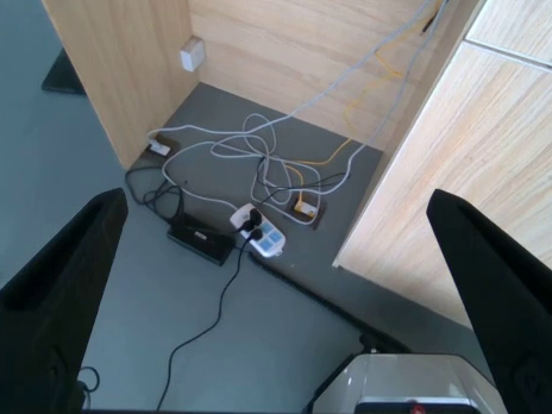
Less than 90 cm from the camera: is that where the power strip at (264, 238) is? nope
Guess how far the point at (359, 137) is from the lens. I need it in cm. 126.3 cm or so.
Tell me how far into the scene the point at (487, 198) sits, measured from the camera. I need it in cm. Somewhere near 65.5 cm.
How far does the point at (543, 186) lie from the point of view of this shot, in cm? Approximately 59.2 cm.
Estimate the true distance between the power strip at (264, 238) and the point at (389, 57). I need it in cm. approx 56.9 cm
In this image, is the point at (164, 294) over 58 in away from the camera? nope
